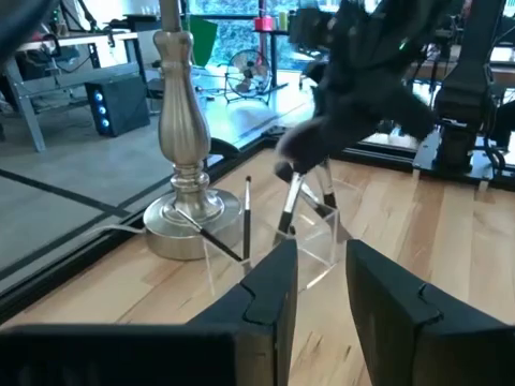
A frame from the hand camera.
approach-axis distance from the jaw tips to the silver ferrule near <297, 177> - 27 cm
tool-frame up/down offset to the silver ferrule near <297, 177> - down by 6 cm
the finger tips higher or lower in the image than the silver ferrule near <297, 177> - lower
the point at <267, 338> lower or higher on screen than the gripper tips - lower
